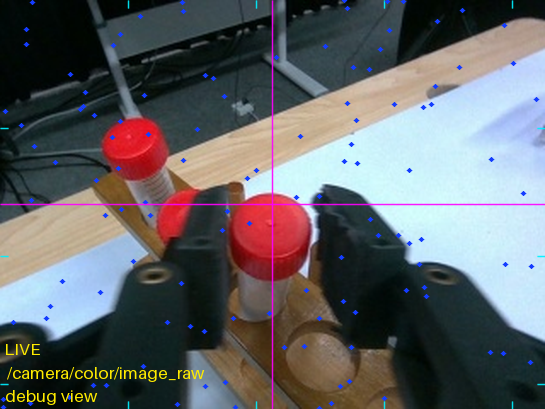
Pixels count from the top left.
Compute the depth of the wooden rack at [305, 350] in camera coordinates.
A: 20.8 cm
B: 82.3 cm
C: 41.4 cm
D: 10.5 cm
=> D: 10.5 cm
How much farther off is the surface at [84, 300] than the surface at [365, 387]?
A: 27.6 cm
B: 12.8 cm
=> B: 12.8 cm
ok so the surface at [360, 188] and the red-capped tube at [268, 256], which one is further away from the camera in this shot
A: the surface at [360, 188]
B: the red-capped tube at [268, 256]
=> A: the surface at [360, 188]
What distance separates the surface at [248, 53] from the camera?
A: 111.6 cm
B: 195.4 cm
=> B: 195.4 cm
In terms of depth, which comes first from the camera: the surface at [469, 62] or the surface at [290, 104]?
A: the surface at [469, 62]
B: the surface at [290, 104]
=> A: the surface at [469, 62]
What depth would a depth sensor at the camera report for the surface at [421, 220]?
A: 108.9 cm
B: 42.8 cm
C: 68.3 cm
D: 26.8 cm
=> D: 26.8 cm
